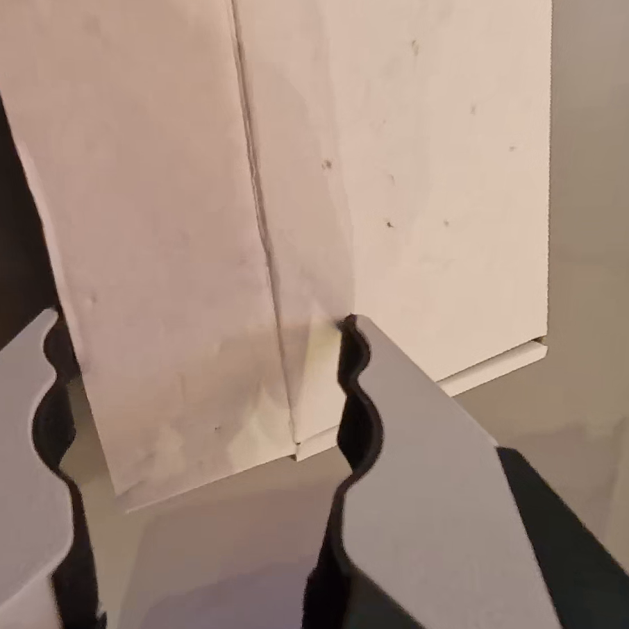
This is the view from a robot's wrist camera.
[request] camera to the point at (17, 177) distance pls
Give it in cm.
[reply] 15.1
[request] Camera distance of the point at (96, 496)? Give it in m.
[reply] 0.178
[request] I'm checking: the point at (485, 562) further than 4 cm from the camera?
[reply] yep
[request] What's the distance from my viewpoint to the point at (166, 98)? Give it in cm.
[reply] 11.9
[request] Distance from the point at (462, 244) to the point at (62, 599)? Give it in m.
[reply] 0.146
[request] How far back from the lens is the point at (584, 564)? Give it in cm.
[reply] 7.7
